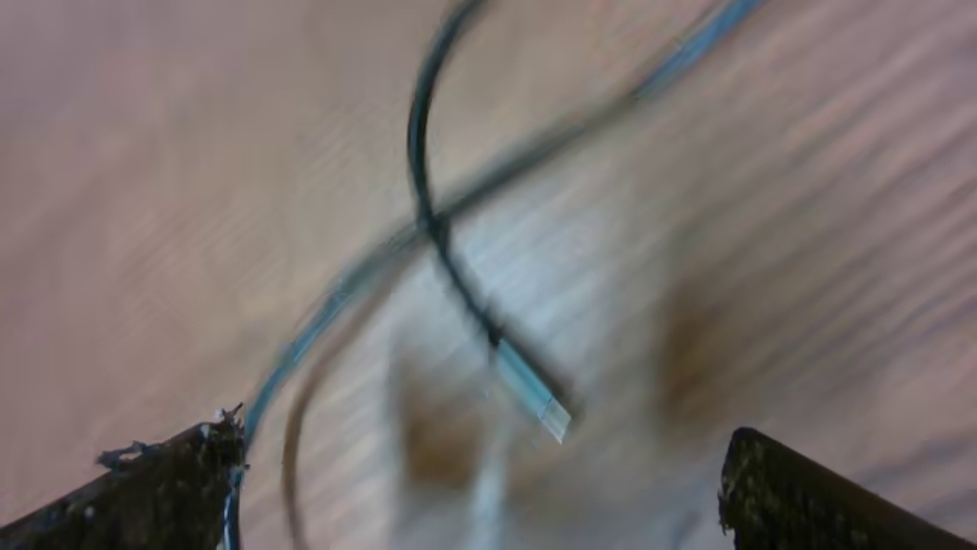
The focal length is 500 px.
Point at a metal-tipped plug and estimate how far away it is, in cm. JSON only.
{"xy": [535, 387], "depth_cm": 14.2}
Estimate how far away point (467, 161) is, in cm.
15.1
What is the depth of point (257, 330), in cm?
16.5
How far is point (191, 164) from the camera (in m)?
0.176
